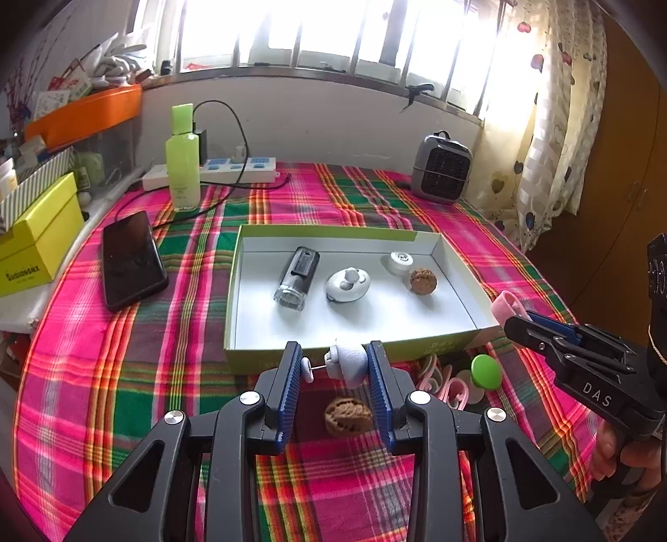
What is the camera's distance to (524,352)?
22.6 cm

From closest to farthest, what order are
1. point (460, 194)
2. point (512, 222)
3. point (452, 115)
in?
point (460, 194) → point (452, 115) → point (512, 222)

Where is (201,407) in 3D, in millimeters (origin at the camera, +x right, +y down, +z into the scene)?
(-92, 86, 147)

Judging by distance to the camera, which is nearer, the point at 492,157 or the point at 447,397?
the point at 447,397

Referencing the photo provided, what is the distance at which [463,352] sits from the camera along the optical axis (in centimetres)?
21.6

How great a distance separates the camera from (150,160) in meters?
0.46

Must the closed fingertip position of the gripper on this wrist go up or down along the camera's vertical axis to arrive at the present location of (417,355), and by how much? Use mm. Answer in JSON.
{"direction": "down", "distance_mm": 24}

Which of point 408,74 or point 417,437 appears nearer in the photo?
point 417,437

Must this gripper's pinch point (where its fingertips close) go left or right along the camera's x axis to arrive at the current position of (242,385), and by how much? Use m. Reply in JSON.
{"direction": "left", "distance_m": 0.065}

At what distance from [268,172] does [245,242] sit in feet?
0.68

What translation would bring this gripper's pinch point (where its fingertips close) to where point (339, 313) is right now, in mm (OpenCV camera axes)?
(6, -8, 98)

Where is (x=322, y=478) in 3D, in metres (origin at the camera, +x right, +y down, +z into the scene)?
(-0.007, 0.123, 0.128)

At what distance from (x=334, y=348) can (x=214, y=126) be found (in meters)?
0.60

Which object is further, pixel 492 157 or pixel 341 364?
pixel 492 157

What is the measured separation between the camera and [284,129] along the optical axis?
52.2 cm

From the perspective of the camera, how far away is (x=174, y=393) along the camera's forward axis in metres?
0.15

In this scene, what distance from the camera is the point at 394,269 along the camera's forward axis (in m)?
0.27

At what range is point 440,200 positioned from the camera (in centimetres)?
47.6

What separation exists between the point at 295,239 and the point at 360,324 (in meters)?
0.11

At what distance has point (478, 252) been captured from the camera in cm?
36.0

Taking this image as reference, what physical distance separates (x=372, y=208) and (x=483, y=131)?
22.36 inches

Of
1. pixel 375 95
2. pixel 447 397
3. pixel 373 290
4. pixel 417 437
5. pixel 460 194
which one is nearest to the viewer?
pixel 417 437

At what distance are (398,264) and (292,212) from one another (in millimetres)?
166

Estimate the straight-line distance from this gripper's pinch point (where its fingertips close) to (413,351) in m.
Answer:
0.09

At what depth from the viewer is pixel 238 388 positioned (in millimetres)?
163

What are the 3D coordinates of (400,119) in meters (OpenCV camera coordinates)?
(0.175, -0.430, 0.556)
